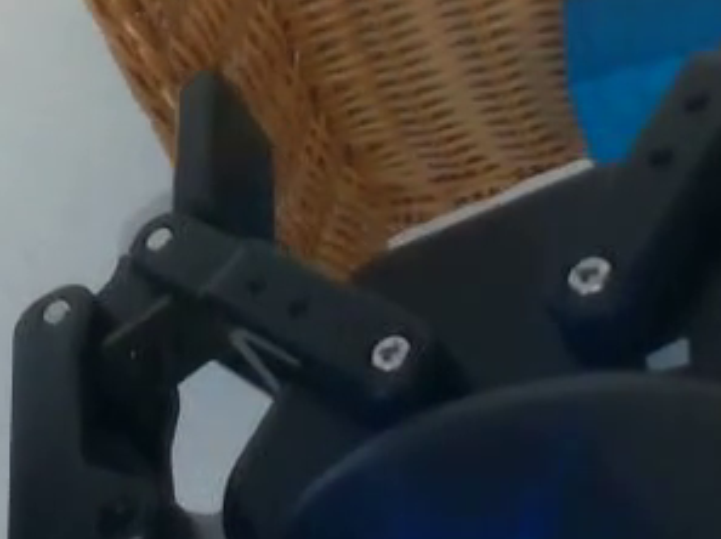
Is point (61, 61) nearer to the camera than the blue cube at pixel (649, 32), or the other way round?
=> The blue cube at pixel (649, 32).
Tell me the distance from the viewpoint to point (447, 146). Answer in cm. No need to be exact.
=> 48 cm.
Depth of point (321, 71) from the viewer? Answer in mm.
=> 465 mm.
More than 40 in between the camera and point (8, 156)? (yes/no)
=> No.
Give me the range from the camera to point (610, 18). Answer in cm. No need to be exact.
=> 41 cm.
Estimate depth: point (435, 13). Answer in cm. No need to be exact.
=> 45 cm.
